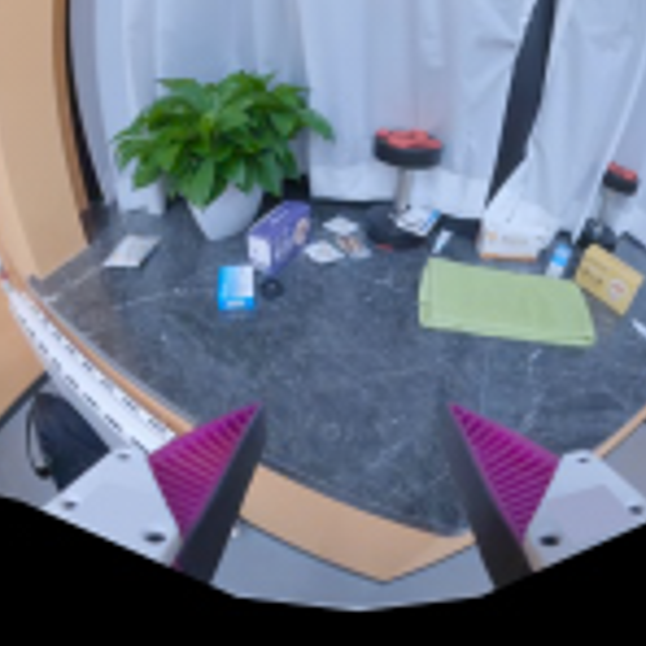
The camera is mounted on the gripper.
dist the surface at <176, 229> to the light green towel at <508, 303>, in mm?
842
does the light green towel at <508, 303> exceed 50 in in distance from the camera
nope
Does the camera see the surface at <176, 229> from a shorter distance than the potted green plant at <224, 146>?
nope
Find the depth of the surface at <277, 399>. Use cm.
60.3
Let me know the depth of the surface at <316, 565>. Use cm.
104.6
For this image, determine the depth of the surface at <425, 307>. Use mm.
738
